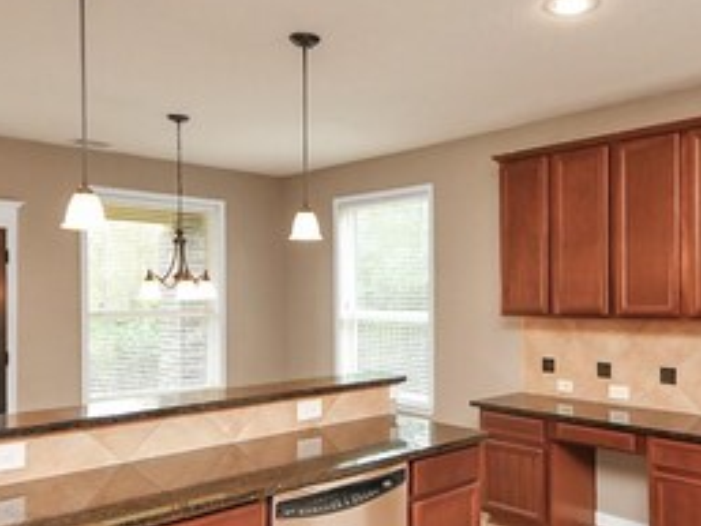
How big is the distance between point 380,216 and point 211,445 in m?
3.40

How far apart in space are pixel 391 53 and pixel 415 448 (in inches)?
74.5

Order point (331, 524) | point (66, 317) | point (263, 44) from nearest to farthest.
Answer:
point (331, 524) → point (263, 44) → point (66, 317)

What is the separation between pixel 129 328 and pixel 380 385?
327 centimetres

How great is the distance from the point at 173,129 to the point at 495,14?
2.86 m

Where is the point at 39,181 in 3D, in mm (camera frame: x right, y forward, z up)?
(-2323, 5586, 610)

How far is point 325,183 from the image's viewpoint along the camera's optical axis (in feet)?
21.3

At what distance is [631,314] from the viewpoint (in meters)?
3.84

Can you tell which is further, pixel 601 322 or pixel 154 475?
pixel 601 322

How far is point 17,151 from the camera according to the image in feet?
18.1

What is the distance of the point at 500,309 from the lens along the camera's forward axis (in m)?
4.72

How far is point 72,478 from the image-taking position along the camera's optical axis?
246 cm

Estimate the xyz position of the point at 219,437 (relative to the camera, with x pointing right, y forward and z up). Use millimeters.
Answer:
(-519, 2907, -728)

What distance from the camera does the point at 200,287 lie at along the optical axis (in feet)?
14.2

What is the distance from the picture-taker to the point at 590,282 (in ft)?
13.3

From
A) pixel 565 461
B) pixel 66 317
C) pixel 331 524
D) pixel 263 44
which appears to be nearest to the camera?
pixel 331 524

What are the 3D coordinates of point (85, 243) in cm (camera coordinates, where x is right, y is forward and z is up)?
(-207, 581, 14)

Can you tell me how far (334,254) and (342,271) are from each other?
0.19 metres

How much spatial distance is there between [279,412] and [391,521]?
751 millimetres

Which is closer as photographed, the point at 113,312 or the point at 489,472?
the point at 489,472

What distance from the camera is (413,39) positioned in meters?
3.22

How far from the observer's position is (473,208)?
16.7ft

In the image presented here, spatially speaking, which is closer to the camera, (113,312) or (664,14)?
(664,14)
